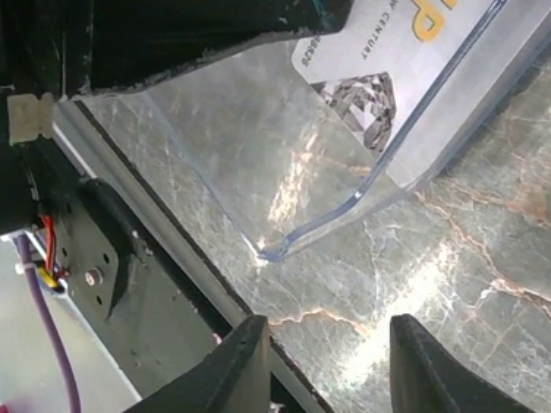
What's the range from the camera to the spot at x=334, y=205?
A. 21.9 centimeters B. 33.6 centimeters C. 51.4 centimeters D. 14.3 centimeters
A.
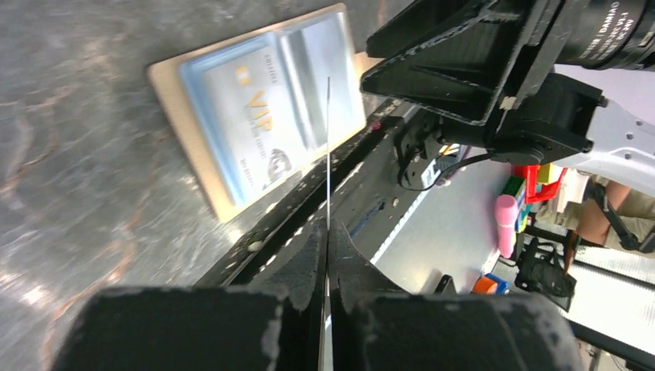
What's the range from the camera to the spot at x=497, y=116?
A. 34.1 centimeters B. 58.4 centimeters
A.
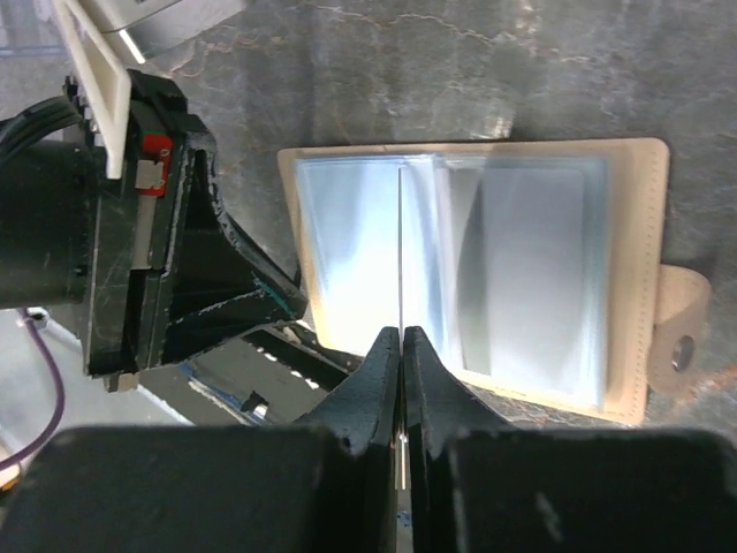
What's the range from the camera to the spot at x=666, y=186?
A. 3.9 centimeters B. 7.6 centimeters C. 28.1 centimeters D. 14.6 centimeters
D.
